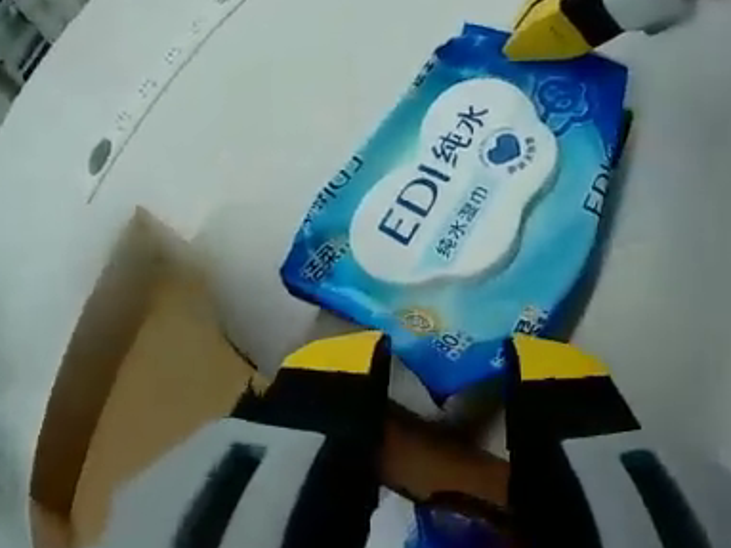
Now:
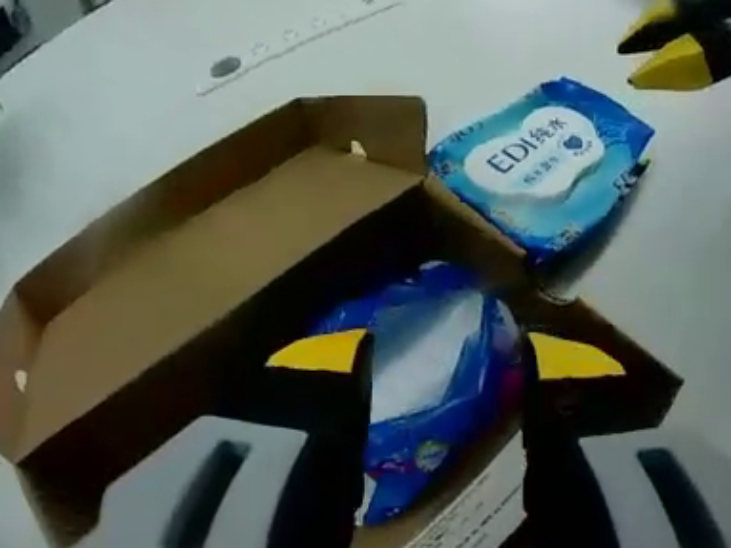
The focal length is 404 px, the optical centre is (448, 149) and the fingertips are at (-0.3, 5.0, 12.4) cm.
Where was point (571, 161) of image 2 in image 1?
[508, 187]
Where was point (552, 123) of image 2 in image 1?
[464, 119]
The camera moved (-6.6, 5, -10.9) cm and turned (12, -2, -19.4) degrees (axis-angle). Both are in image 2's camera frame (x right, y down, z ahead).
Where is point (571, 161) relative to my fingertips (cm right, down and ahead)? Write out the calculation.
Same point in image 1: (508, 187)
Lens distortion: small
With the camera's turn undone = (508, 187) rotated by (-12, 2, 19.4) degrees = (494, 296)
Shift in y = 296 − 161 = 135 px
Pixels from centre = 296 − 149 = 147 px
Depth = (focal length × move down − pixels from centre × move ahead) ÷ shift = (404 × 5 − 147 × (-10.9)) ÷ 135 = (2020 − (-1602.3)) ÷ 135 = 3622.3 ÷ 135 = 26.8 cm
Right of the camera ≈ 8.4 cm
Down from the camera ≈ 0.8 cm
Offset = (right, down, depth) − fingertips = (8.4, 0.8, 26.8) − (-0.3, 5.0, 12.4) = (8.7, -4.2, 14.4) cm
Is that point where the fingertips would close? no
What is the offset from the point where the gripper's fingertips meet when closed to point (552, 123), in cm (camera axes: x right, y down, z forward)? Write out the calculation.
Same point in image 1: (464, 119)
Lens distortion: small
With the camera's turn undone = (464, 119) rotated by (-12, 2, 19.4) degrees = (473, 212)
Shift in y = 212 − 123 = 89 px
Pixels from centre = 212 − 149 = 63 px
Depth = (focal length × move down − pixels from centre × move ahead) ÷ shift = (404 × 5 − 63 × (-10.9)) ÷ 89 = (2020 − (-686.7)) ÷ 89 = 2706.7 ÷ 89 = 30.4 cm
Right of the camera ≈ 8.0 cm
Down from the camera ≈ -2.1 cm
Offset = (right, down, depth) − fingertips = (8.0, -2.1, 30.4) − (-0.3, 5.0, 12.4) = (8.3, -7.1, 18.0) cm
Is that point where the fingertips would close? no
